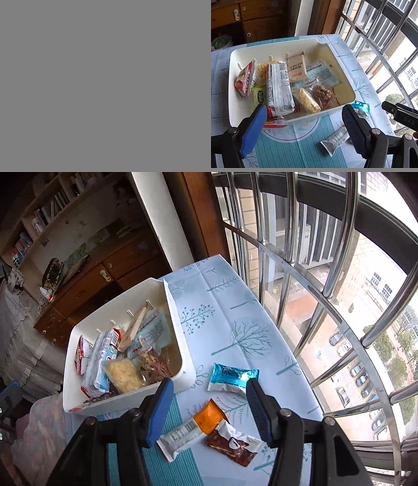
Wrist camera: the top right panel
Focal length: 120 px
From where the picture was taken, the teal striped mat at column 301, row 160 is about 27.8 centimeters away.
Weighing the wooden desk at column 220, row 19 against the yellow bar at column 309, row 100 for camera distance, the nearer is the yellow bar.
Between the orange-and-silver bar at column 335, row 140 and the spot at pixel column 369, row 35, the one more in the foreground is the orange-and-silver bar at column 335, row 140.
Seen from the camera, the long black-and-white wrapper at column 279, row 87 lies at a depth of 27.9 centimeters.
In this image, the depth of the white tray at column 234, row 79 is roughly 29.4 centimeters.
